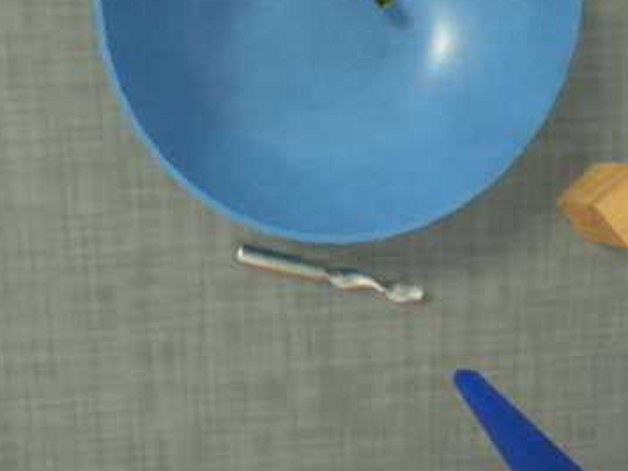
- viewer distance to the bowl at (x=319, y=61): 25.9 cm.
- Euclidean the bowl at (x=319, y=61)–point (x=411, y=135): 5.4 cm.
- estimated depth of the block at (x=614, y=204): 27.8 cm.
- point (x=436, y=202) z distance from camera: 23.2 cm.
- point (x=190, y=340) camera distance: 26.9 cm.
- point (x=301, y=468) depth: 29.4 cm.
